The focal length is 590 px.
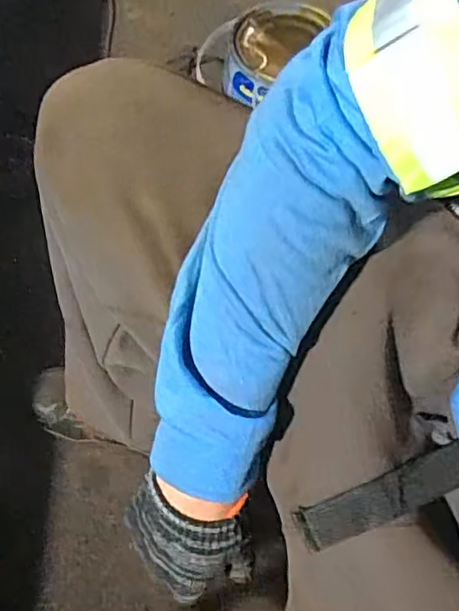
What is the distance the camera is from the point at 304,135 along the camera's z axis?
326mm

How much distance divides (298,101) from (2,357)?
0.56m

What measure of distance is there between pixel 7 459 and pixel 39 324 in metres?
0.19

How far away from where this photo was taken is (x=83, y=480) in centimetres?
75.9

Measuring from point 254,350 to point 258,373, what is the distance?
15 mm

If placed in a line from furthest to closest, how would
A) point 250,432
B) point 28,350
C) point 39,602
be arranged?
point 28,350, point 39,602, point 250,432

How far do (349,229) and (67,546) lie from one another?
582mm

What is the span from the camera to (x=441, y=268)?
40.1 cm

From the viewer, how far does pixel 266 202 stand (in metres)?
0.34

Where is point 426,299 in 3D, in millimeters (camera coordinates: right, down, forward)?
(120, -1, 401)

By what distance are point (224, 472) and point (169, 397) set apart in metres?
0.06

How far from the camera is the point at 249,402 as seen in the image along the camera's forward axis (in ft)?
1.17

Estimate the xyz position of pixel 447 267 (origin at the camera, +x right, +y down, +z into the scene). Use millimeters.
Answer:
(131, -21, 402)

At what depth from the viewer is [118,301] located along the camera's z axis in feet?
1.44

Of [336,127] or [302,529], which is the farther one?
[302,529]

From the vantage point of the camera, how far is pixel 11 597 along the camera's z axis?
0.67 metres

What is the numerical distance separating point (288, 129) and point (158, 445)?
0.20 meters

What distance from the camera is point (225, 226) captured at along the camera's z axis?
35.2 cm

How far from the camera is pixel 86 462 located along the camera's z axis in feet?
2.52

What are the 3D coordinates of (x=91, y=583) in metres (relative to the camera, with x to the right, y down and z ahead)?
(-0.175, 0.357, 0.704)

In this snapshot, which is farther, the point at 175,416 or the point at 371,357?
the point at 371,357

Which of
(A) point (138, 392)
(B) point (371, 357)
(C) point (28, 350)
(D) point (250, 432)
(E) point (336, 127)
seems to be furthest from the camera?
(C) point (28, 350)

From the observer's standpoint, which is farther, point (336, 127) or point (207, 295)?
point (207, 295)
